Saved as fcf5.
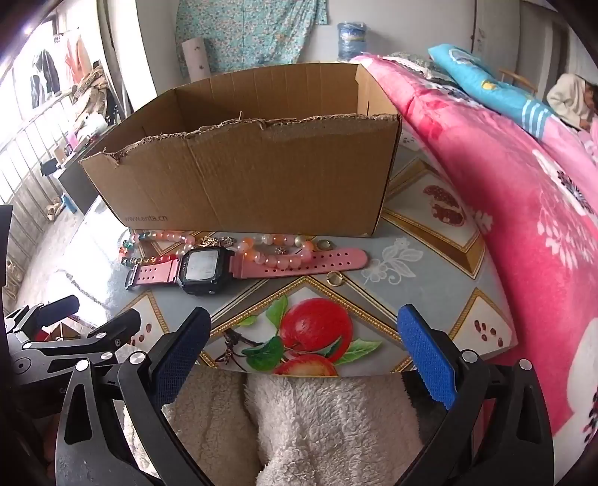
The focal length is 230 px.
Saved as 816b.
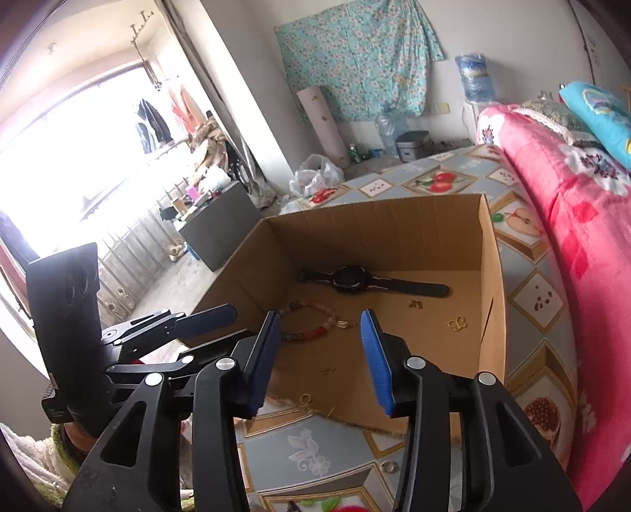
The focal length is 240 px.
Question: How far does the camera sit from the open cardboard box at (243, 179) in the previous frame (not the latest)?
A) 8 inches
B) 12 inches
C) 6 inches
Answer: C

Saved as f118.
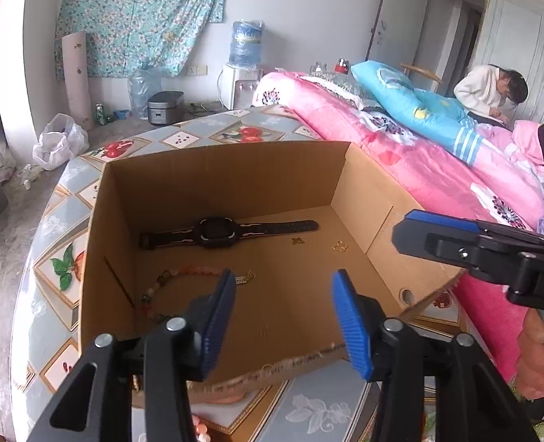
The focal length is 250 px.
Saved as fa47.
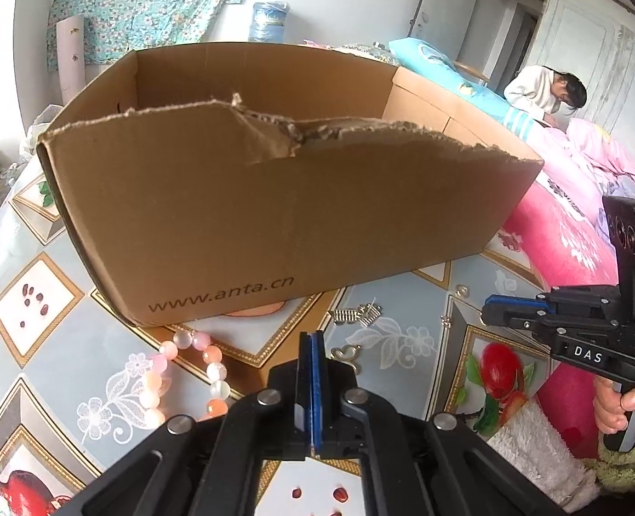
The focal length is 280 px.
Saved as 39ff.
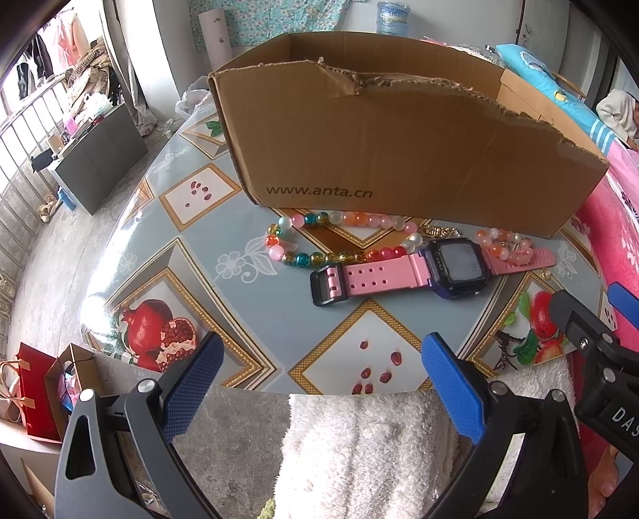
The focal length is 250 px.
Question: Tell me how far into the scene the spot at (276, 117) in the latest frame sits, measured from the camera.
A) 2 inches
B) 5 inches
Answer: B

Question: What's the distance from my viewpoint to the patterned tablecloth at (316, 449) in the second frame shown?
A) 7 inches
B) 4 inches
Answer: A

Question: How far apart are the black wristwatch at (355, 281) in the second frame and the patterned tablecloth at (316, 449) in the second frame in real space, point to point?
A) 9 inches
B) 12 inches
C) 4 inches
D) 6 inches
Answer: A

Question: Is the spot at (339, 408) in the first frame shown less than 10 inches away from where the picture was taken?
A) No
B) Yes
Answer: B

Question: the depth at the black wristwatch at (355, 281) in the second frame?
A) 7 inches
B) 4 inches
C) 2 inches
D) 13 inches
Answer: D

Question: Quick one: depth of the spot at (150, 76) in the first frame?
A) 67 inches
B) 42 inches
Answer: B

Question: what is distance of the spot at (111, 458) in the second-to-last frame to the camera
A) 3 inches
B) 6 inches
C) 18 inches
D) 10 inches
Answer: A

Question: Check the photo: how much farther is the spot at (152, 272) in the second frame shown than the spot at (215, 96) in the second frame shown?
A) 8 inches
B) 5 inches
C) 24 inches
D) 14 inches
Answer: C

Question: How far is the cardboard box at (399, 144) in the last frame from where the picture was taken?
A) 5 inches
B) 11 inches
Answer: A

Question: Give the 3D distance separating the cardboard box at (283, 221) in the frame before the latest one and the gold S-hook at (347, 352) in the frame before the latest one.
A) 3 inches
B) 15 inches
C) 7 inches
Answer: A

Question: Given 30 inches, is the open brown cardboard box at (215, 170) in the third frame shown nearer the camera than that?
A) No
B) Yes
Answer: B

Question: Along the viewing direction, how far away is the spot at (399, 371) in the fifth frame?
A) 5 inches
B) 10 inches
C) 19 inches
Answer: A

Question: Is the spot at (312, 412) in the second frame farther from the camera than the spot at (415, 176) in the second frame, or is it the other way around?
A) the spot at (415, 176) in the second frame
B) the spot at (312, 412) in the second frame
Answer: A

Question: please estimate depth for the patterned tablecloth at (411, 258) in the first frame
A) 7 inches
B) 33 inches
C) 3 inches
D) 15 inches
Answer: A

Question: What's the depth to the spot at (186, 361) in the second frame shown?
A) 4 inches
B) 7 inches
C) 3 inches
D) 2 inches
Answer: A

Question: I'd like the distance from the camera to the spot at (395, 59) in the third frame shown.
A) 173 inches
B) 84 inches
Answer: B

